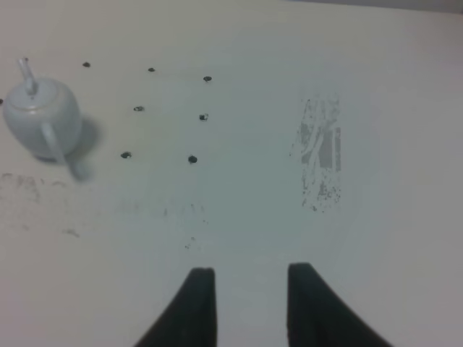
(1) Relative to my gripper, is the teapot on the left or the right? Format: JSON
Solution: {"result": "left"}
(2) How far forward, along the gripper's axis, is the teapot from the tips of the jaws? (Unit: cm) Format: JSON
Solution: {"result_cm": 30.6}
